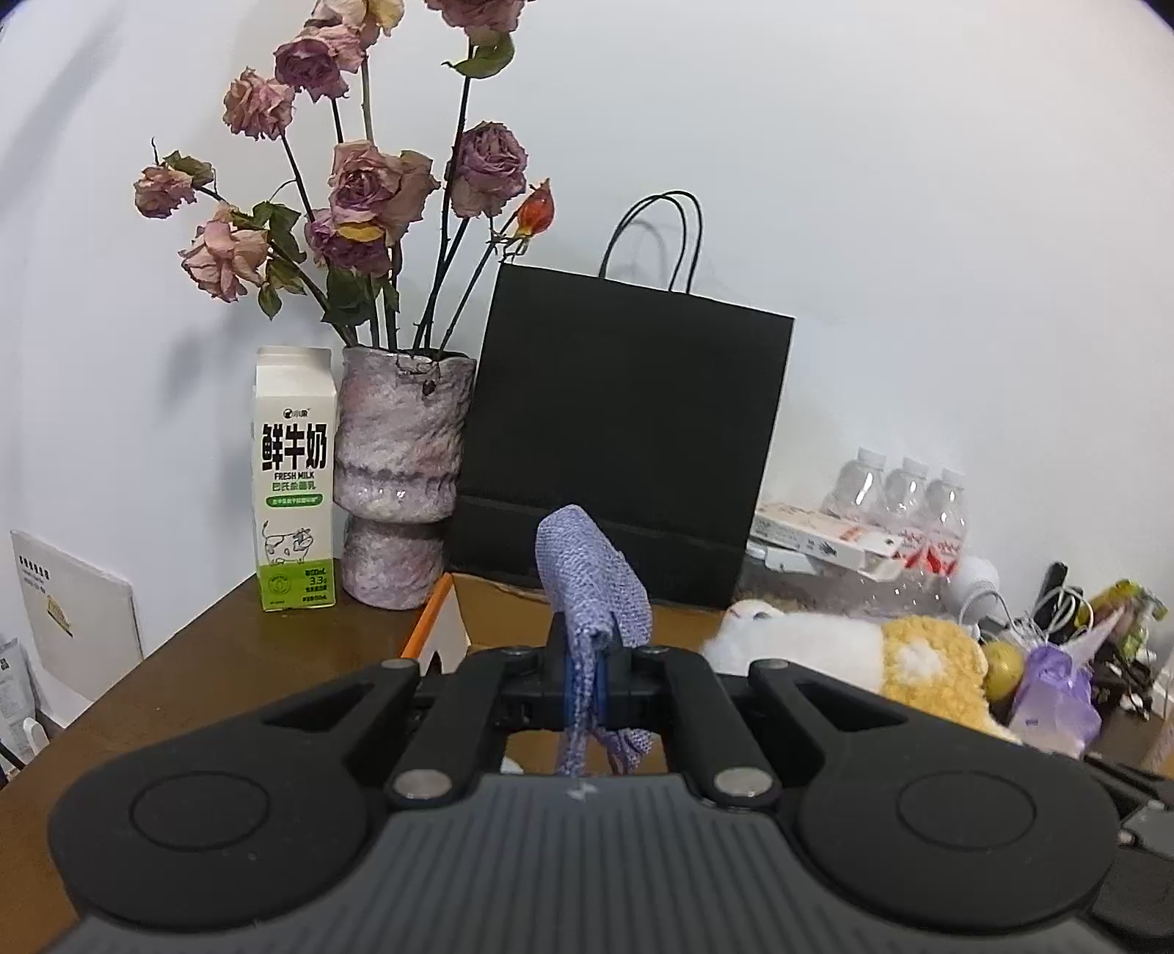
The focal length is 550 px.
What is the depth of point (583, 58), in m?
0.458
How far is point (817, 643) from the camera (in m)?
0.171
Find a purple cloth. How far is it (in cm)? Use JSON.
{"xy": [588, 581], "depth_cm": 13.9}
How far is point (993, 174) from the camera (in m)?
0.462
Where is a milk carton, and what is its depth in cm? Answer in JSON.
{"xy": [295, 382], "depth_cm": 40.8}
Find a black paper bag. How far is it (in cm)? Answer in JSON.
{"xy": [625, 402], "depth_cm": 44.1}
